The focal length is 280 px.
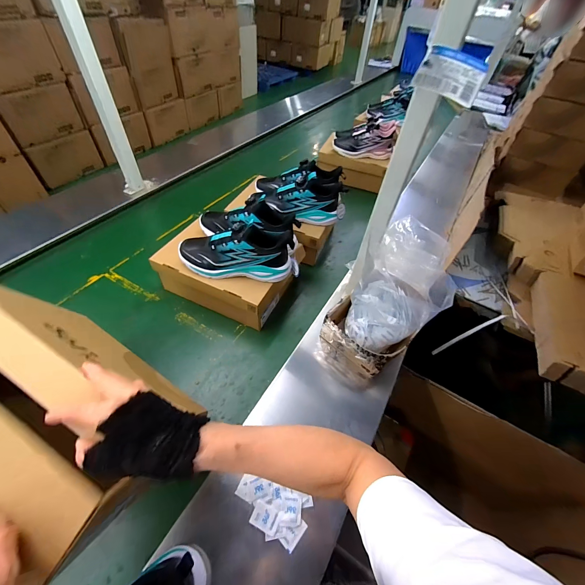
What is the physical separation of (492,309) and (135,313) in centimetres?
99.2

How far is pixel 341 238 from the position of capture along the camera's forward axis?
1.002m

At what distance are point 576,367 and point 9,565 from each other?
3.073 feet

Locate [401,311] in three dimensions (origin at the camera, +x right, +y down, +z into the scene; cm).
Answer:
(25.5, 4.4, 64.6)

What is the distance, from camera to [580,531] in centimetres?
71.2

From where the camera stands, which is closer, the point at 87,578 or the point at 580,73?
the point at 87,578

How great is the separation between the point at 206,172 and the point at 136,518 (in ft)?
3.799

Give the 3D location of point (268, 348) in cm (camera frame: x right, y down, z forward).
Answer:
(-6.1, 14.2, 69.4)

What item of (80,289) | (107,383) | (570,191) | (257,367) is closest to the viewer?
(107,383)

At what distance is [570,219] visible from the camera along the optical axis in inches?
36.09

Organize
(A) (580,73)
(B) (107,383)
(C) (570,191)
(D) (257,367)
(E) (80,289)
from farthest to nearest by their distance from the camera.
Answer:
(C) (570,191) → (A) (580,73) → (E) (80,289) → (D) (257,367) → (B) (107,383)

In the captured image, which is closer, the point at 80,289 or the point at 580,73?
the point at 80,289

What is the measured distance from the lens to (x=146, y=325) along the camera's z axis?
2.297 feet

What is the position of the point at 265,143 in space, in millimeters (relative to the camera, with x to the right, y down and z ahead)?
(-133, -734, 1362)

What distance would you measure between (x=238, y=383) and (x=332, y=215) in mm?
539

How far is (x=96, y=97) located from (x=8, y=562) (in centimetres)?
103.5

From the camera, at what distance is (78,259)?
2.725 ft

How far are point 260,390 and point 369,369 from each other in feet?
0.814

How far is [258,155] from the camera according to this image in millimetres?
1309

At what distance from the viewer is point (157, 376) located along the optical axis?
1.623 ft

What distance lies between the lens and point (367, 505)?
0.248 metres

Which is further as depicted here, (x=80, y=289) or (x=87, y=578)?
(x=80, y=289)

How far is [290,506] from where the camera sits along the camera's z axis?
1.529 ft
